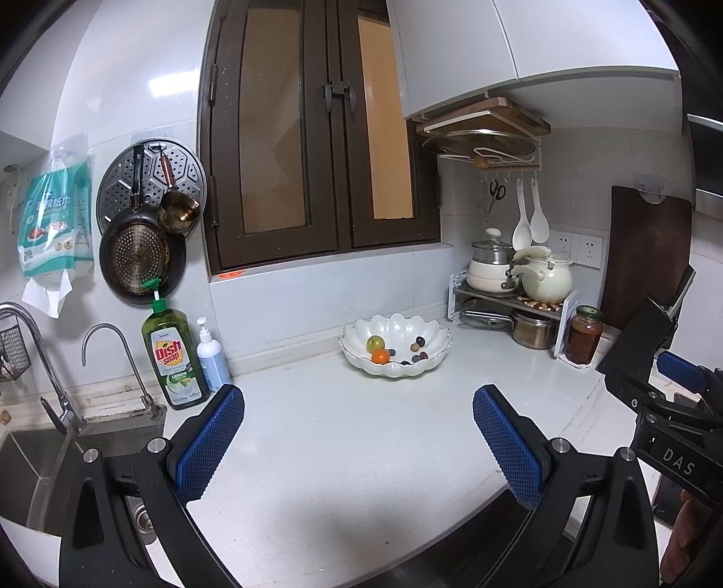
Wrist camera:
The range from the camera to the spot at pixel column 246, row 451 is 42 centimeters.
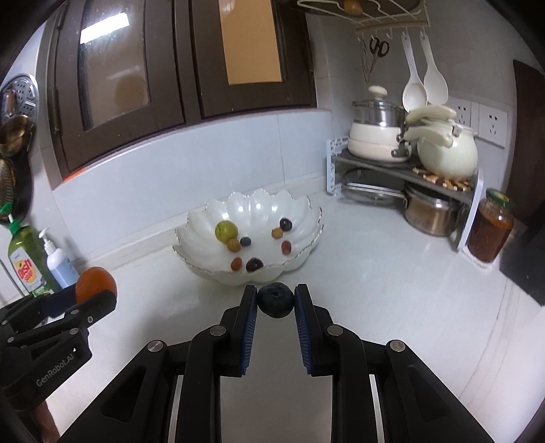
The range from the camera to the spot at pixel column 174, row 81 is 36 centimeters.
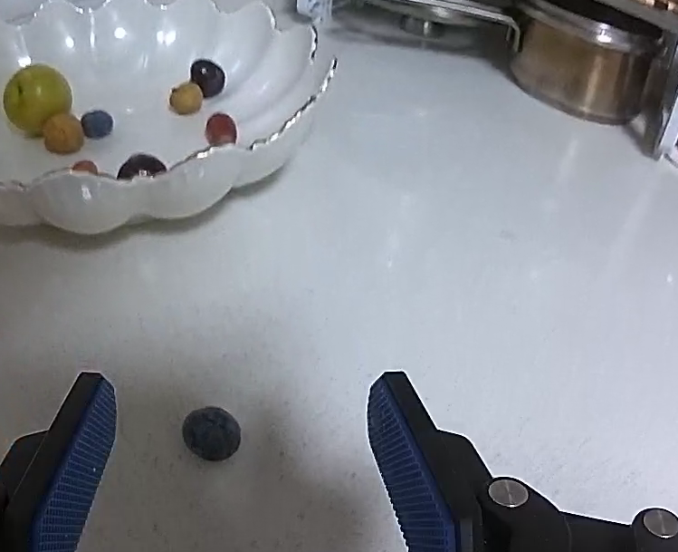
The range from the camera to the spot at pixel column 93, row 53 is 39 centimeters.
